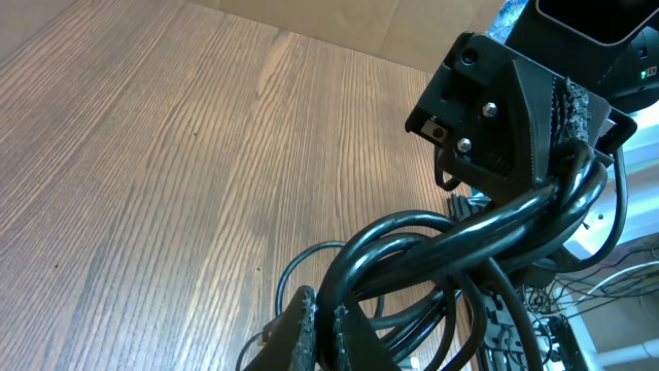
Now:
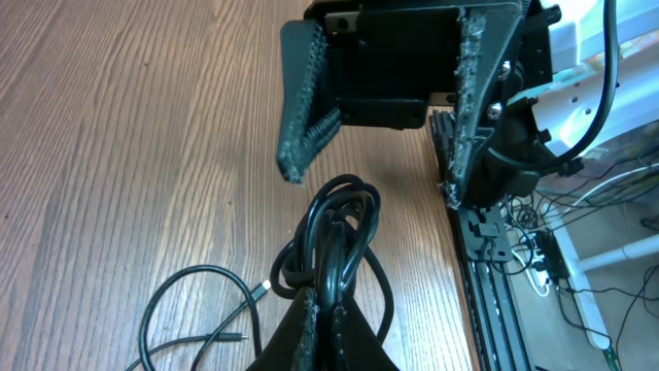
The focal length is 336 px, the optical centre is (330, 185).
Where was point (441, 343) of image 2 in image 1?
out of view
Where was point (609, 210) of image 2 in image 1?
[626, 302]
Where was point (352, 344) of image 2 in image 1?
on the gripper
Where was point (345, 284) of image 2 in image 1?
on the gripper
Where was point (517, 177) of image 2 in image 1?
[535, 270]
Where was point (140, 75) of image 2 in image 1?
[189, 143]
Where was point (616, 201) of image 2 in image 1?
[633, 293]
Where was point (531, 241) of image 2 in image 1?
[545, 327]
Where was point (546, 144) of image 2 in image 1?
[563, 244]
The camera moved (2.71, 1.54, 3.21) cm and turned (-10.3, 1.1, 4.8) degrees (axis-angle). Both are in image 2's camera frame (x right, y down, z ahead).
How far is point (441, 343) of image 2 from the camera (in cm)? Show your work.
Match in image 1: out of view, so can't triangulate
Depth by eye ≈ 39.1 cm
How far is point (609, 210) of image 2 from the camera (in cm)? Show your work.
Match in image 1: (626, 302)
Lens distortion: small
Without the rotation = (626, 302) rotated by (10.3, -1.1, -4.8) degrees = (610, 213)
Shift in y = 213 - 210 = 3 px, too small to triangulate
Depth by eye ≈ 183.5 cm
